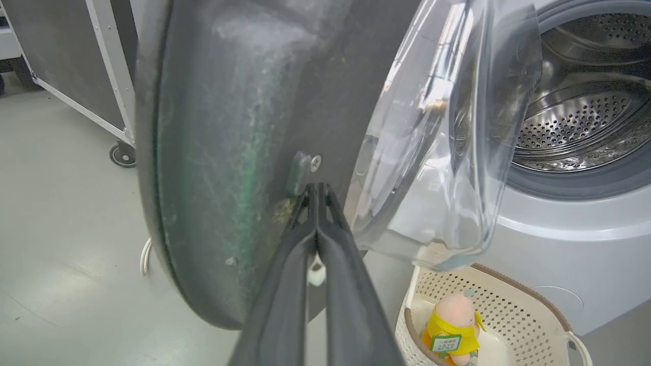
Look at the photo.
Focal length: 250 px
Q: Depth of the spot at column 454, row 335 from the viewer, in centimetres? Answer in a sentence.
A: The spot at column 454, row 335 lies at roughly 41.2 cm from the camera.
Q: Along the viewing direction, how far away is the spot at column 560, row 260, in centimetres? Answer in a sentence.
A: The distance from the camera to the spot at column 560, row 260 is 48.0 cm.
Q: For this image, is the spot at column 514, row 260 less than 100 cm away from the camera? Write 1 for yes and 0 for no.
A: 1
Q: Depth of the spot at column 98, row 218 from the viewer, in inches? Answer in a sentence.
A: From the viewpoint of this photo, the spot at column 98, row 218 is 27.6 in away.
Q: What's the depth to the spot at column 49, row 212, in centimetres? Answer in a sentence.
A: The spot at column 49, row 212 appears at a camera distance of 68.7 cm.
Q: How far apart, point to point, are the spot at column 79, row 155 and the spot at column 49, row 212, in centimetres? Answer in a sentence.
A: The vector from the spot at column 79, row 155 to the spot at column 49, row 212 has a length of 26.4 cm.
